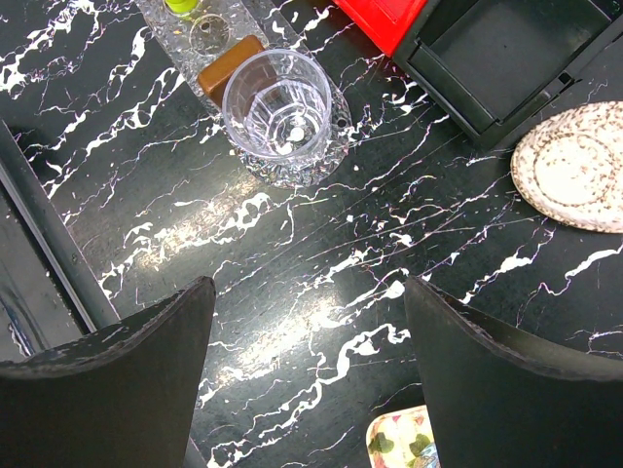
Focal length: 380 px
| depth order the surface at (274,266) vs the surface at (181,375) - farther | the surface at (274,266) |
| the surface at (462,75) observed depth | 355 mm |
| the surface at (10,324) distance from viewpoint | 408 mm |
